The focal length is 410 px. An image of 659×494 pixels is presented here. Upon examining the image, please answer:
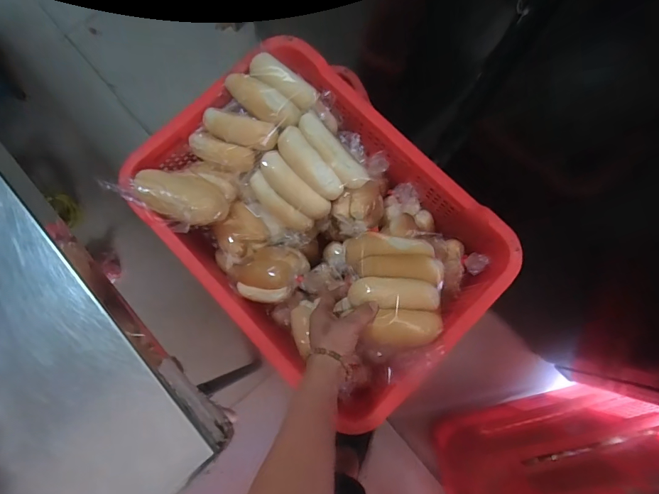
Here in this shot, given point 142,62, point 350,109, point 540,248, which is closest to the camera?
point 350,109

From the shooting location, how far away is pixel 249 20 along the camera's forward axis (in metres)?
1.180

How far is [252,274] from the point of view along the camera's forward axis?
0.619 meters

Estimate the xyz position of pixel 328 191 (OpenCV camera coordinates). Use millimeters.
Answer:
(-2, -82, 607)

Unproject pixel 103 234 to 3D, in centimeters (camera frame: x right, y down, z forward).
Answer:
(-64.0, -3.5, 115.0)

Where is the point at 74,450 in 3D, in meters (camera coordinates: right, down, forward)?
(-0.239, 0.190, 0.381)

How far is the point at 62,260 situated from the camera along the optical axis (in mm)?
394

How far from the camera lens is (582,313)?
0.895 metres

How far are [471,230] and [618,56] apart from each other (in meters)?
0.453

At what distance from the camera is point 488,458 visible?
702 mm

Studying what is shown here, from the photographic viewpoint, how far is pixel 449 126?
3.460ft

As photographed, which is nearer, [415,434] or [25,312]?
[25,312]

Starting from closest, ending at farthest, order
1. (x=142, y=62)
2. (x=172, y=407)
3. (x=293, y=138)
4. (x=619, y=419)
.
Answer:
1. (x=172, y=407)
2. (x=293, y=138)
3. (x=619, y=419)
4. (x=142, y=62)

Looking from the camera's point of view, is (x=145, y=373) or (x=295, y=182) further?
(x=295, y=182)

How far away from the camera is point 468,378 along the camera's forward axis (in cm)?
104.5

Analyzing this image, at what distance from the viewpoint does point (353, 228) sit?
648mm

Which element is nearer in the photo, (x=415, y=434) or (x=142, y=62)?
(x=415, y=434)

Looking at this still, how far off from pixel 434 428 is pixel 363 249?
0.669 meters

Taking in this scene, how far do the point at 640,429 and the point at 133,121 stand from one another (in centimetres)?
145.6

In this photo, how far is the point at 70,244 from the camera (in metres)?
0.428

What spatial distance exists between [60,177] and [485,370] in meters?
1.281

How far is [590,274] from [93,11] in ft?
5.249

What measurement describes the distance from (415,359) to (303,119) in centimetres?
37.6
